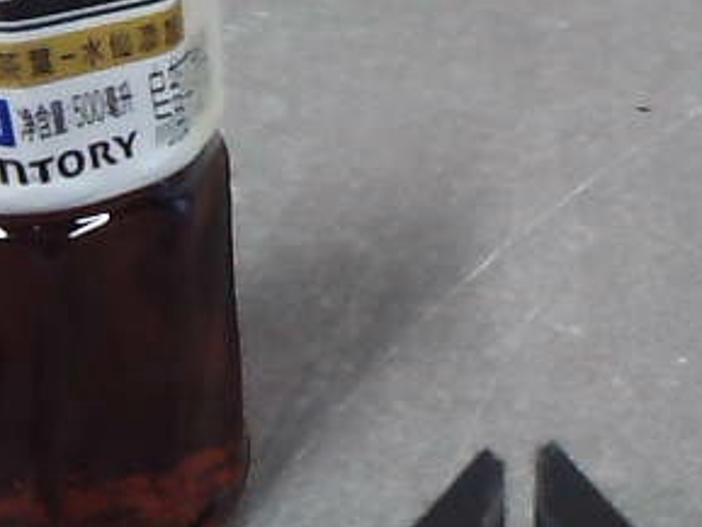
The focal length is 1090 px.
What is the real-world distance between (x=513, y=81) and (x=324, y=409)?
8.06 inches

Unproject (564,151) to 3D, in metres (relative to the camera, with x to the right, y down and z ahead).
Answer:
(0.080, -0.042, 0.406)

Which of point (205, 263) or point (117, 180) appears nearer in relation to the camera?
point (117, 180)

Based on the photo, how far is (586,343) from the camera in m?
0.318

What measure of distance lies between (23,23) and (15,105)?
0.014m

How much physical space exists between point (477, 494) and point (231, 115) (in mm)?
327

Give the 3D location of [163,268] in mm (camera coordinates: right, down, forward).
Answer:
(-35, 1, 213)

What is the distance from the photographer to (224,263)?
0.231 meters

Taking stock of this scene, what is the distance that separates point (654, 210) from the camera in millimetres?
375

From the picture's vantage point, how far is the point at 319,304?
331mm

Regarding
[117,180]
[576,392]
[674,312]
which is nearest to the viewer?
[117,180]

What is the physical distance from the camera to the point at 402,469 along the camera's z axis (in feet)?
0.916

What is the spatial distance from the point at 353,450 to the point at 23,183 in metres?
0.124

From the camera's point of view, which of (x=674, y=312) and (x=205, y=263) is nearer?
(x=205, y=263)

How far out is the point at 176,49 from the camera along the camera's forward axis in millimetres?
192

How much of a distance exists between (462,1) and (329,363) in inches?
10.30

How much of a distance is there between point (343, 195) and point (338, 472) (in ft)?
0.409

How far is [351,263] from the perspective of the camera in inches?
13.68

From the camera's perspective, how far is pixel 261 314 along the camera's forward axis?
0.327 meters

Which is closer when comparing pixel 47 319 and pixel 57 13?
pixel 57 13

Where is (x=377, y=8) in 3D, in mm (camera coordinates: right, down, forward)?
(12, -117, 503)

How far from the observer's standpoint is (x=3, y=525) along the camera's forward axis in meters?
0.244

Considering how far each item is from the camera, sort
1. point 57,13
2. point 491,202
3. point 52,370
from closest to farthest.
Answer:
point 57,13
point 52,370
point 491,202
